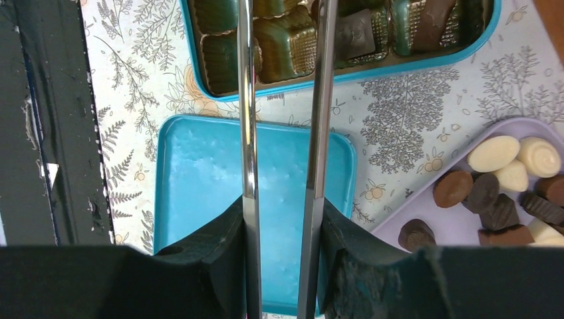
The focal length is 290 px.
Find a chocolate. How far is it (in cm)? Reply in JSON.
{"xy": [416, 237], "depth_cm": 25.4}
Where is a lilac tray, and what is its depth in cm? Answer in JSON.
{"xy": [455, 224], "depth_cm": 26.6}
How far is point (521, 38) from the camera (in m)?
0.242
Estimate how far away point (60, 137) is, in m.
0.287
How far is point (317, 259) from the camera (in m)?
0.107
